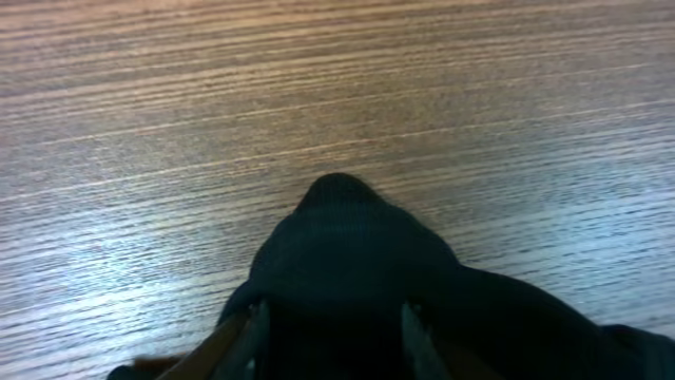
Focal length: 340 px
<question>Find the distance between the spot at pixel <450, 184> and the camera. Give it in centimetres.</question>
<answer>11.6 cm.</answer>
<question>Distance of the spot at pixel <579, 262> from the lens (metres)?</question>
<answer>0.116 m.</answer>
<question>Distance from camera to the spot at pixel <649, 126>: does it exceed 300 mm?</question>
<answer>No.</answer>
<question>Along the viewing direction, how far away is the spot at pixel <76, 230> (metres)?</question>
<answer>0.104 m.</answer>
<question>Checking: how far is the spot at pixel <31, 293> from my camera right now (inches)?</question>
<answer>4.0 in.</answer>
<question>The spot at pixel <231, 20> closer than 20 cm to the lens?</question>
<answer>Yes.</answer>
